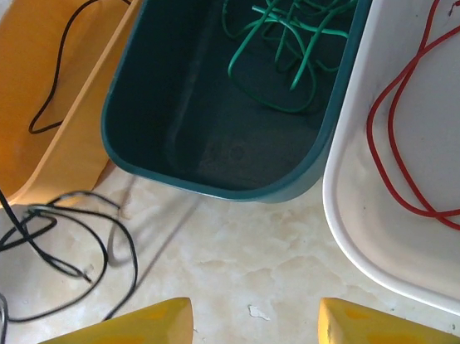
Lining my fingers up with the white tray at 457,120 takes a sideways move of 129 mm to the right.
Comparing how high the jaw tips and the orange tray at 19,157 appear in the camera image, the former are lower.
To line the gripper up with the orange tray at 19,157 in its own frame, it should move 246 mm to the left and 45 mm down.
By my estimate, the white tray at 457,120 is 204 mm from the camera.
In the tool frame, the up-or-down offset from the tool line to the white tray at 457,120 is 23 mm up.
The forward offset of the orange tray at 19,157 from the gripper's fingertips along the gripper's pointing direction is 255 mm.
